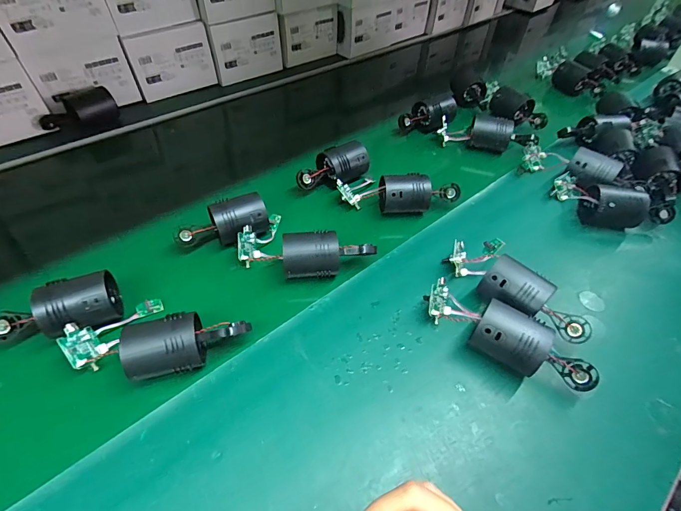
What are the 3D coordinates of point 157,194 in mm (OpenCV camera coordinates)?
(-445, -147, 900)

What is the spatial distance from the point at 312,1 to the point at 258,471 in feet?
2.84

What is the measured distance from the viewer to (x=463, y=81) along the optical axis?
0.78 metres

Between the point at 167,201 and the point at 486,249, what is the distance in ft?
2.57

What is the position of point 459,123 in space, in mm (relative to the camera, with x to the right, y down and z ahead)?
(269, -299, 837)

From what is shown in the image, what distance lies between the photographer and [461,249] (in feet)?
1.54

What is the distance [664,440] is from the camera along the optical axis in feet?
1.16

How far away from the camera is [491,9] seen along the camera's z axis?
48.42 inches

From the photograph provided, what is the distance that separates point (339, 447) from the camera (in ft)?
1.08

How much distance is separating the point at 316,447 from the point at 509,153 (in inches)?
22.98

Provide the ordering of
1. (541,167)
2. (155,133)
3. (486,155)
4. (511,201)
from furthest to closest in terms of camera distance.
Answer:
(155,133), (486,155), (541,167), (511,201)

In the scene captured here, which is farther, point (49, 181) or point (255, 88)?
point (255, 88)

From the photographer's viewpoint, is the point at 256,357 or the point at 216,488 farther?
the point at 256,357

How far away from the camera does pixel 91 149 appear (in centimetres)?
70.8

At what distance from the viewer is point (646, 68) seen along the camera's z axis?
100.3cm

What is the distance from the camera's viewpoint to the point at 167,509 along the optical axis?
0.953 feet

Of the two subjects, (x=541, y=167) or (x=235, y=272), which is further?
(x=541, y=167)

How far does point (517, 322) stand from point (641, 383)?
6.24 inches

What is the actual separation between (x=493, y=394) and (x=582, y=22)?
2.33m

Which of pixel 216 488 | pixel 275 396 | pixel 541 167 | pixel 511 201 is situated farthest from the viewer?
pixel 541 167

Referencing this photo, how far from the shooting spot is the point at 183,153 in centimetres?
87.3

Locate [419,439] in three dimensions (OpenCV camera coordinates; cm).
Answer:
(7.2, 16.7, 33.7)

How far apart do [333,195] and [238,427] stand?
35.8 centimetres
